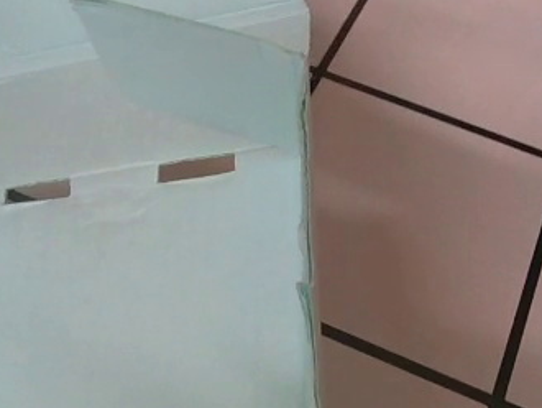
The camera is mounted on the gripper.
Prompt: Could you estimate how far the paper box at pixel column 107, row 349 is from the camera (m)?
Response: 0.143 meters

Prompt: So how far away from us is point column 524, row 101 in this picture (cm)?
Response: 25.5 centimeters

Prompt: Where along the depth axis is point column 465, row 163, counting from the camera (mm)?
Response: 237 millimeters

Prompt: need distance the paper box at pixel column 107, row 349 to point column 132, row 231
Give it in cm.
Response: 2.8 centimeters

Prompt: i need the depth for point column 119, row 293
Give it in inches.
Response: 5.8 inches

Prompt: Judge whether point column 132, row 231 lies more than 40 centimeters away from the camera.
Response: no

